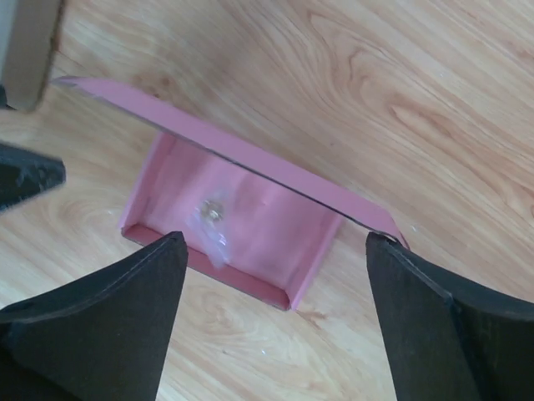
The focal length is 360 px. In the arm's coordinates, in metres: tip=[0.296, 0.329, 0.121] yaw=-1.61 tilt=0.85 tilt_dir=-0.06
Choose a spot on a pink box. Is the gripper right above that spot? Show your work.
Pink box: at (288, 208)
Where the gripper would land: (269, 219)
Offset right in the image: about 0.014 m
Offset up in the image: about 0.008 m
Image right, in the arm's axes = (cos(yaw), sin(yaw)) = (cos(-1.61), sin(-1.61)) = (-0.039, -0.999)
Image up, in the arm's axes = (-sin(yaw), cos(yaw)) = (0.999, -0.039)
Move = offset right * image right + offset up * image up = 0.014 * (-0.039, -0.999) + 0.008 * (0.999, -0.039) = (0.007, -0.014) m
Target = tip + move = (0.296, 0.329) + (0.007, -0.014) = (0.303, 0.315) m
Length of the move = sqrt(0.007^2 + (-0.014)^2) = 0.016 m
Lined up (within 0.02 m)? 0.016 < 0.02, so yes
